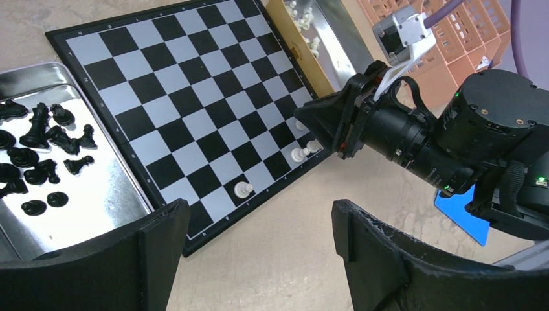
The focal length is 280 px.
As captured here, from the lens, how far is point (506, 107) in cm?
19.3

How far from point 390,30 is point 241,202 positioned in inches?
9.46

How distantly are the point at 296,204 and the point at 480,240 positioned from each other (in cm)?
42.8

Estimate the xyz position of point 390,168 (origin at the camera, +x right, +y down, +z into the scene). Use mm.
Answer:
(199, 19, 491)

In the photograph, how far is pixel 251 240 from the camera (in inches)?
13.99

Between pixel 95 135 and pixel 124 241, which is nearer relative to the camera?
pixel 124 241

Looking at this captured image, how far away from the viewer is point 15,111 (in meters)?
0.27

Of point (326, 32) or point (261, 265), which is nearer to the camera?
point (261, 265)

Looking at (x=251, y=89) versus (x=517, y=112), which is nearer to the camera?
(x=517, y=112)

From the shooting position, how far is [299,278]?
37.3 centimetres

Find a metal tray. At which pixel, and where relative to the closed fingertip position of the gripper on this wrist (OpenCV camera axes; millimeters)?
(97,194), offset (-183, 13, 142)

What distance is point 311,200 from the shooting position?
1.333 feet

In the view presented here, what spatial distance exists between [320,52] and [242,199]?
289 millimetres

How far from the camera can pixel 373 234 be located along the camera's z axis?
0.313ft

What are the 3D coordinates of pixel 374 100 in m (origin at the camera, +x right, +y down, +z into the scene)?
(0.093, -0.056, 0.268)

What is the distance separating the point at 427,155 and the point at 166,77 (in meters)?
0.30

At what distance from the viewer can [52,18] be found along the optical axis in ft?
1.02

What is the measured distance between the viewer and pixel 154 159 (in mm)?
310
